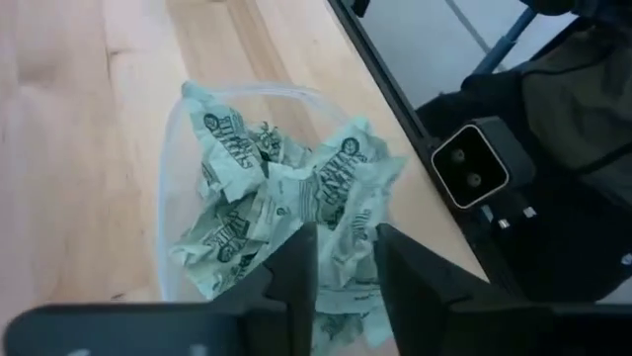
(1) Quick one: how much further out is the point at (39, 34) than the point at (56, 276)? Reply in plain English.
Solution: Roughly 5.4cm.
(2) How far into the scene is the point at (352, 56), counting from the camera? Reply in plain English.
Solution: Looks like 26.9cm.
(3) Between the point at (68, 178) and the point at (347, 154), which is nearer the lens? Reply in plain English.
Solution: The point at (347, 154) is closer to the camera.
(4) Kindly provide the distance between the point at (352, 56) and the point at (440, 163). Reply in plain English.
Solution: Looks like 12.1cm.
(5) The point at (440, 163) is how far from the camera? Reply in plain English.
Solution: Its depth is about 21.2cm.
